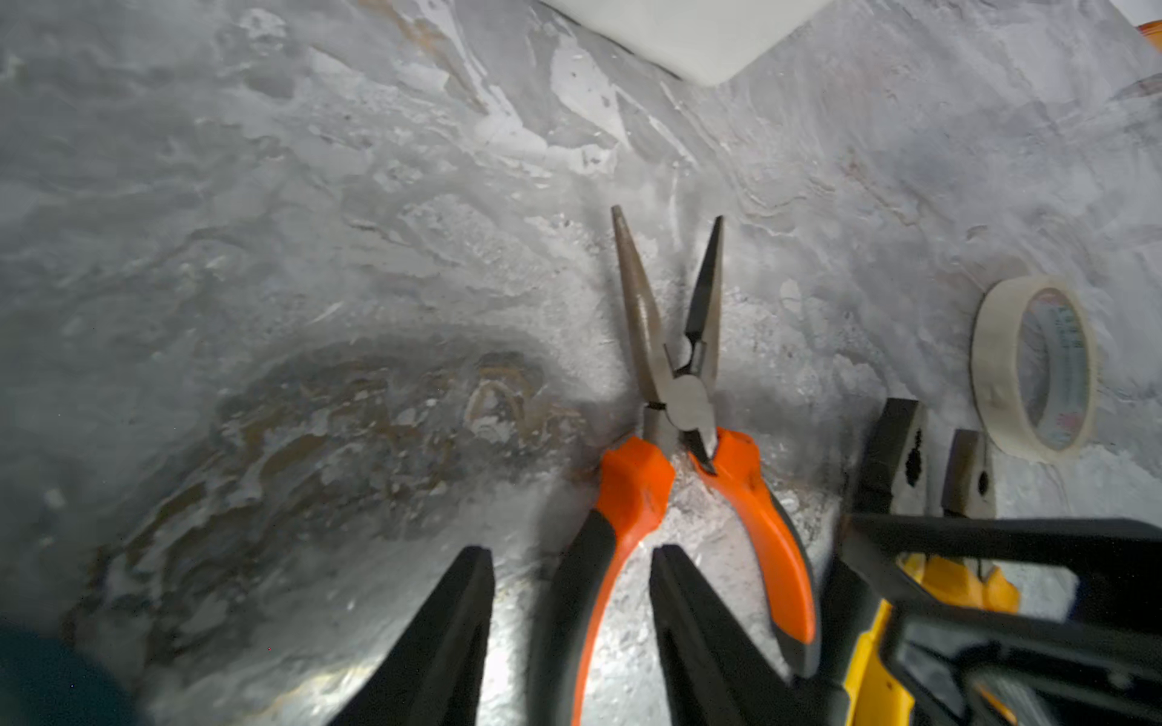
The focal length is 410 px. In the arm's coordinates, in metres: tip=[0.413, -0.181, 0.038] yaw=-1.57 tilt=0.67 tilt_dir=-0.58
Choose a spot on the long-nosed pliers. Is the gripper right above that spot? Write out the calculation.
Long-nosed pliers: at (689, 402)
Where the gripper would land: (536, 531)
Error right in the image ≈ 0.042 m
Error up in the image ≈ 0.035 m
Image right, in the arm's axes = (cos(yaw), sin(yaw)) = (cos(-1.57), sin(-1.57)) = (0.001, -1.000)
Image up, in the arm's axes = (-sin(yaw), cos(yaw)) = (1.000, 0.001)
Move = error right × image right + error up × image up = 0.042 × (0.001, -1.000) + 0.035 × (1.000, 0.001) = (0.035, -0.042) m
Goal = tip + move = (0.413, -0.181) + (0.035, -0.042) = (0.448, -0.223) m
Length of the move = √(0.035² + (-0.042)²) = 0.055 m
Lined up (within 0.02 m)? 0.055 ≥ 0.02, so no
